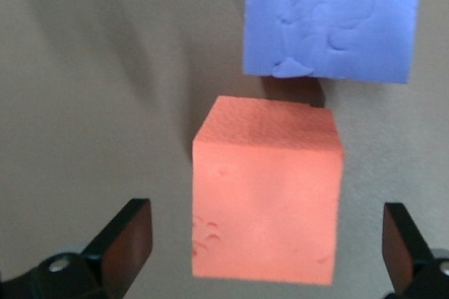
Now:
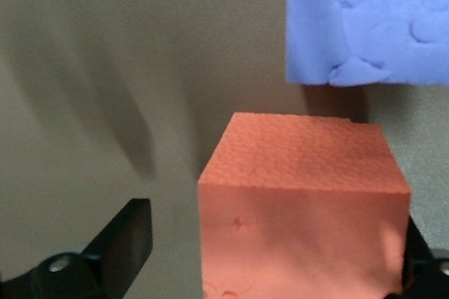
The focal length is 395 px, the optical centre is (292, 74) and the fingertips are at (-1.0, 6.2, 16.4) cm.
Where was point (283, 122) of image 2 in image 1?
[257, 104]
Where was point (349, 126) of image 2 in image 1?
[308, 109]
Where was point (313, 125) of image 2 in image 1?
[279, 107]
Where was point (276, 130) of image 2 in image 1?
[251, 109]
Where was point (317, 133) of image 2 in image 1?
[282, 113]
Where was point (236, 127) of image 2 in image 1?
[220, 106]
